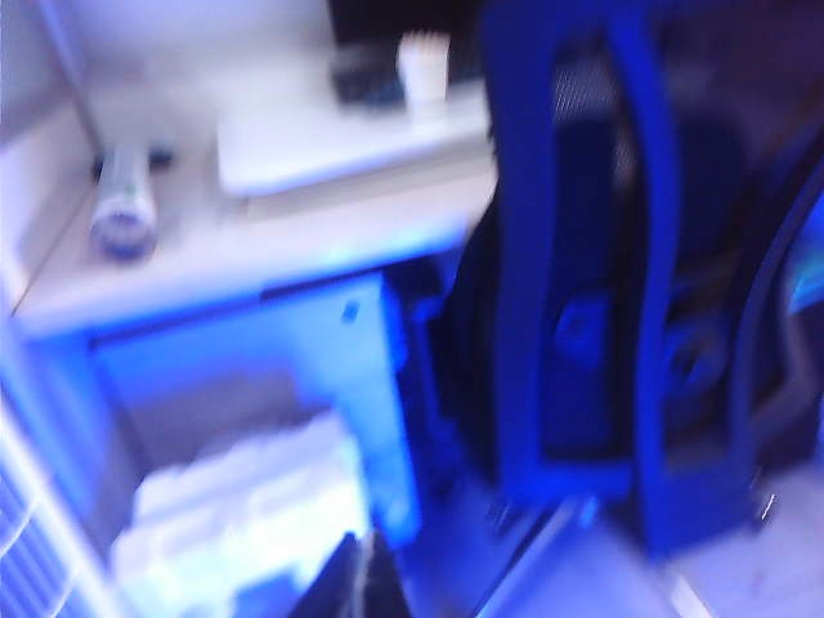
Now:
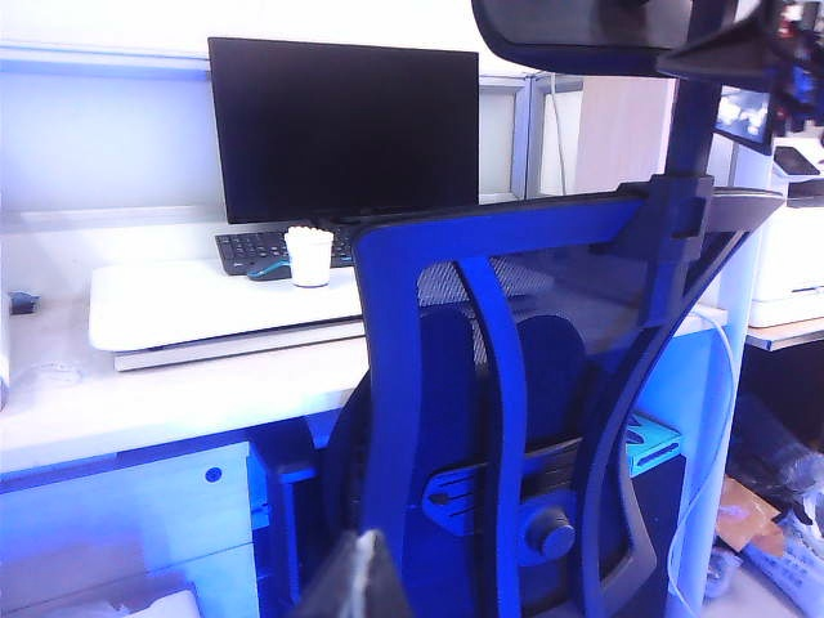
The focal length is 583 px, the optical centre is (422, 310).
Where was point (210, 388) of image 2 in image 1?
[339, 227]
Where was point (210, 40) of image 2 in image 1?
out of view
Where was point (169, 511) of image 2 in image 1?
[313, 347]
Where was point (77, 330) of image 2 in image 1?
[210, 178]
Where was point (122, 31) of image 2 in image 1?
out of view
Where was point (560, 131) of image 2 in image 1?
out of view
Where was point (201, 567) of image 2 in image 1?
[345, 399]
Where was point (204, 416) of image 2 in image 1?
[335, 254]
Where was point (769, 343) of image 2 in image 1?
out of view
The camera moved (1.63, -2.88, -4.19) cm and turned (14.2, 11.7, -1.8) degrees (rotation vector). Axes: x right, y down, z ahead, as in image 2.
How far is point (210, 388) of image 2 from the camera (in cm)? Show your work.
Same point in image 1: (339, 227)
Lens distortion: small
Corrected for the turn = (339, 227) rotated by (-14.2, -11.7, 1.8) degrees = (213, 368)
Parallax in y = 368 - 388 = -20 px
Pixels from centre = 368 - 310 = 58 px
Depth = (focal length * move down - pixels from centre * move ahead) / parallax = (583 * (-2.88) - 58 * (-4.19)) / (-20) = (-1679.04 - (-243.02)) / (-20) = -1436.02 / (-20) = 71.8 cm
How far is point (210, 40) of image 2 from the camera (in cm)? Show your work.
Same point in image 1: out of view, so can't triangulate
Depth ≈ 99.3 cm
